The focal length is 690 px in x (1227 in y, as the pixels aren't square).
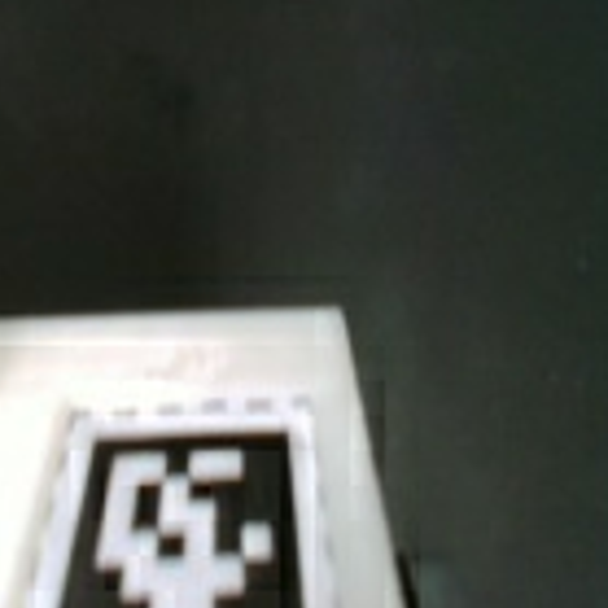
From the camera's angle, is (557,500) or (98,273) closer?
(98,273)

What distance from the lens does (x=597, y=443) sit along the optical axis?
0.155 meters

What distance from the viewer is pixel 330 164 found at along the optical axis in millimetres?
131

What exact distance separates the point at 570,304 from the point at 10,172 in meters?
0.111

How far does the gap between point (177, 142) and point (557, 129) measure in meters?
0.073

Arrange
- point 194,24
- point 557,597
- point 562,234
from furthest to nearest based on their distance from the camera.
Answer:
point 557,597, point 562,234, point 194,24

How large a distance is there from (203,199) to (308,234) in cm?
2.1

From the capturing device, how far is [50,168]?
0.406ft

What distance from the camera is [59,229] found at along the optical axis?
126 millimetres

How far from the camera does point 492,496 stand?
0.505 feet

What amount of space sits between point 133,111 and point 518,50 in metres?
0.072

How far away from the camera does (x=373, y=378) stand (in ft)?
0.470

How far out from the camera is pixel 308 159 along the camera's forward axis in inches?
5.14

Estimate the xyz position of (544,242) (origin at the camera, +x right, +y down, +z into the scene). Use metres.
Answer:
(0.048, -0.007, 0.142)

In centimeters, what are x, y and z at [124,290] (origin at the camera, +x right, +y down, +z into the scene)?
(-3.5, -0.1, 13.1)

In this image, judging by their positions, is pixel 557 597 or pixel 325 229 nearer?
pixel 325 229

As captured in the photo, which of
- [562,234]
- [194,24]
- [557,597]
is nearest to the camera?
[194,24]

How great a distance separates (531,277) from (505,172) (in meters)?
0.014

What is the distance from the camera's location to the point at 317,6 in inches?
4.89

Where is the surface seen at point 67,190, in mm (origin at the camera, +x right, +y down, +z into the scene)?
(-44, -12, 125)

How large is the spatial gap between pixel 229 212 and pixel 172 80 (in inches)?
0.70

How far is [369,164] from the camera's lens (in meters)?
0.133

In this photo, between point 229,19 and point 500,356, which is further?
point 500,356
